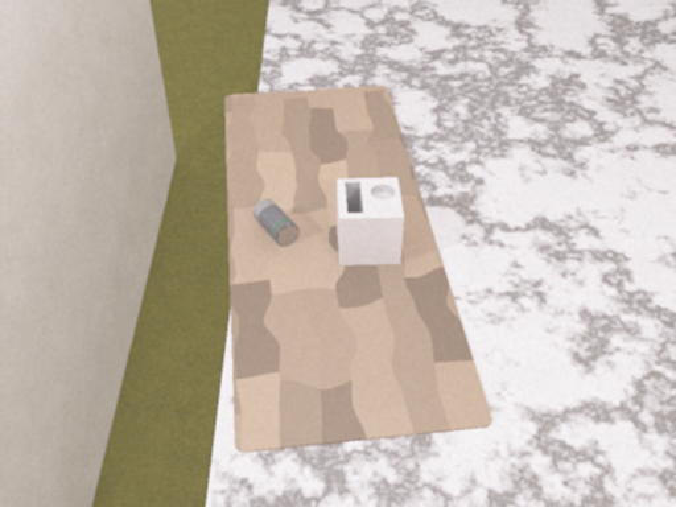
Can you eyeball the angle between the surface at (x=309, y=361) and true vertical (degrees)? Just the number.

90

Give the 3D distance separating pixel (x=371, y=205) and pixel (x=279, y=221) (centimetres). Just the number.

12

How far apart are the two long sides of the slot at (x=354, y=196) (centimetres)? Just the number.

2

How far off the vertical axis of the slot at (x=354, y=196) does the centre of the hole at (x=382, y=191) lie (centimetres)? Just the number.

4

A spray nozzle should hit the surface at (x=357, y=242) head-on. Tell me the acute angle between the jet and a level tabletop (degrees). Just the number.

0

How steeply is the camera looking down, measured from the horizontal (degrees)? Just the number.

43

